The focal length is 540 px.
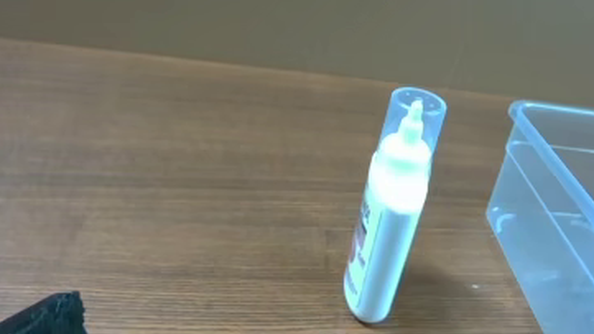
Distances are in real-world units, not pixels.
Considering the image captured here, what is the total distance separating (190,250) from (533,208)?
0.227m

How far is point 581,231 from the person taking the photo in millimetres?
294

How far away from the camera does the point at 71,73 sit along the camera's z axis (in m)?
0.524

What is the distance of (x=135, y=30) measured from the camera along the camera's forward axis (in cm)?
57.0

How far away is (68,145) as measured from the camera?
16.79 inches

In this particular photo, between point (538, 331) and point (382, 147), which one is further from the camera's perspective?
point (538, 331)

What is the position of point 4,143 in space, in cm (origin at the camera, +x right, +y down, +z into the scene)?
(-21.6, -1.8, 41.7)

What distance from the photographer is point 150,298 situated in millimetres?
315

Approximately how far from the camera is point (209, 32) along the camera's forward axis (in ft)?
1.891

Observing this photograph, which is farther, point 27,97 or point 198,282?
point 27,97

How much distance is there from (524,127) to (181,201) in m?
0.245

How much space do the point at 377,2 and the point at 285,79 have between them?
0.131 metres

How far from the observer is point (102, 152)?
0.424 meters

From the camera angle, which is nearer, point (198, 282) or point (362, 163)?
point (198, 282)

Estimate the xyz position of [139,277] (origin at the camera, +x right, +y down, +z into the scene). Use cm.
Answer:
(-9.1, 6.4, 32.8)

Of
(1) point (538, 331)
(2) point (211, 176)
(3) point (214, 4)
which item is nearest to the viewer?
(1) point (538, 331)

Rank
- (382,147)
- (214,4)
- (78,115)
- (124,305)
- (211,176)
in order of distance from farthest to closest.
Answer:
(214,4), (78,115), (211,176), (124,305), (382,147)

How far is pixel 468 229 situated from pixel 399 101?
175mm

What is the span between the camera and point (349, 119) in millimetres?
532

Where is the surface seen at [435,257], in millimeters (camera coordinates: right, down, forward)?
(99, 64, 376)

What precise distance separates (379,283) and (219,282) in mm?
97

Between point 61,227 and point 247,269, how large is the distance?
0.119 m

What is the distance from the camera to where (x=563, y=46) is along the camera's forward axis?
0.611 m
